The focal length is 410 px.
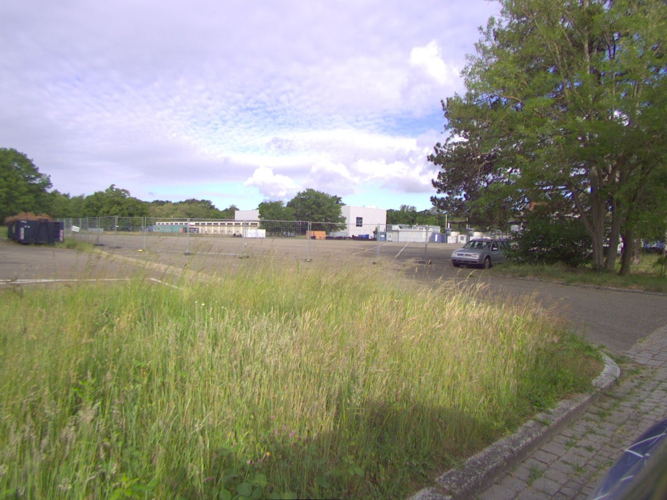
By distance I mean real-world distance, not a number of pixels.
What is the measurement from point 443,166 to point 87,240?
22.7 metres

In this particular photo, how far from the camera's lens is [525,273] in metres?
16.8

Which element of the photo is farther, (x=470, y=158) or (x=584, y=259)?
(x=470, y=158)

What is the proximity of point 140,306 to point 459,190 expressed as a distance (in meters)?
23.3

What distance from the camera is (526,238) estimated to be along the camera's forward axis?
63.1 ft

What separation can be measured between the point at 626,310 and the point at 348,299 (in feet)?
24.5

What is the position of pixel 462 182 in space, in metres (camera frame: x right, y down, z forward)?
(7.56, -3.84, 24.90)

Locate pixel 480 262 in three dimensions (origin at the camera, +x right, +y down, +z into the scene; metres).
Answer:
(7.10, 0.59, 20.58)

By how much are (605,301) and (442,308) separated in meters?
6.59

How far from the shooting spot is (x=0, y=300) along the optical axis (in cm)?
497

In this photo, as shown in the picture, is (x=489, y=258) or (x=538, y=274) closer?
(x=538, y=274)

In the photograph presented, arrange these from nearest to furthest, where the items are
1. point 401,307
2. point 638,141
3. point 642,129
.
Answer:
point 401,307 < point 642,129 < point 638,141

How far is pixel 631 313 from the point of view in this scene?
30.3ft

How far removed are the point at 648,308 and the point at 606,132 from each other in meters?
6.80

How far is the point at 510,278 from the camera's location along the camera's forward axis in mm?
16583

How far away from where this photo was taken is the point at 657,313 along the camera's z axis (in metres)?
9.42

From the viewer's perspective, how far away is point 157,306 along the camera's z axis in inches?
180

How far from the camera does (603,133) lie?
1410 centimetres

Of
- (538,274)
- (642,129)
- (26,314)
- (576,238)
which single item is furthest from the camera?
(576,238)

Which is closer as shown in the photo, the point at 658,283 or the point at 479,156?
the point at 658,283

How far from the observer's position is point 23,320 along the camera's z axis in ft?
13.6

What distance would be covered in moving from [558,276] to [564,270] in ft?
1.25

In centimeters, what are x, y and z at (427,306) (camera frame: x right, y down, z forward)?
(135, 78, 609)
